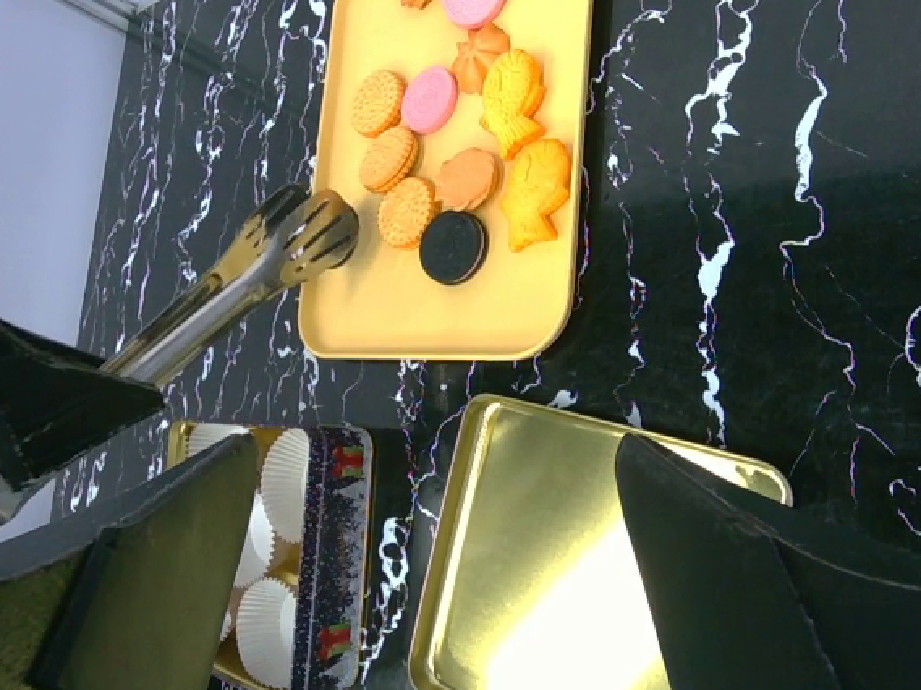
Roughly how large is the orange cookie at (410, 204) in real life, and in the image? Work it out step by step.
Real size ~ 4.7 cm
Endpoints: (388, 242), (425, 181)
Size in the image = sqrt((425 - 388)**2 + (242 - 181)**2) = 71 px
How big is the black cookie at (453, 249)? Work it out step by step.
Real size ~ 4.5 cm
Endpoints: (453, 211), (453, 284)
Size in the image = 284 - 211 = 73 px
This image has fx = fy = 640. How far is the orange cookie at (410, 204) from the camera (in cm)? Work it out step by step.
Distance = focal length * real size / size in the image = 640 * 4.7 / 71 = 42.4 cm
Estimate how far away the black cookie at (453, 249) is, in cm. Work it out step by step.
Distance = focal length * real size / size in the image = 640 * 4.5 / 73 = 39.5 cm
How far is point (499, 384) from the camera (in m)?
0.370
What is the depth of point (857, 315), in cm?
26.3
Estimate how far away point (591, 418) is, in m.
0.319
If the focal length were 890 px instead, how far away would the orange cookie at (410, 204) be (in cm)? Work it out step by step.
Distance = focal length * real size / size in the image = 890 * 4.7 / 71 = 58.9 cm
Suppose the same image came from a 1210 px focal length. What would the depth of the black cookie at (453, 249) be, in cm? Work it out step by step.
Distance = focal length * real size / size in the image = 1210 * 4.5 / 73 = 74.6 cm
